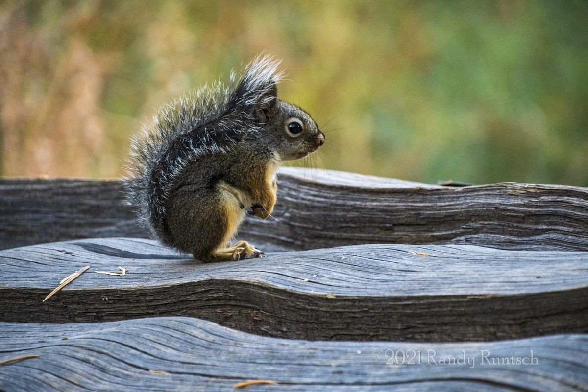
[INFO] range the point at 100,193 to the wood splinter at pixel 67,282: 183 mm.
[INFO] distance camera to the point at 205,139: 549 mm.
[INFO] the squirrel depth from viewpoint: 547 mm.
[INFO] the squirrel at pixel 216,161 / the point at 205,139 distance: 17 mm.
[INFO] point-to-point distance the point at 394,296–the point at 200,235: 155 mm.
[INFO] depth excess of the point at 100,193 over the point at 200,235: 154 mm.
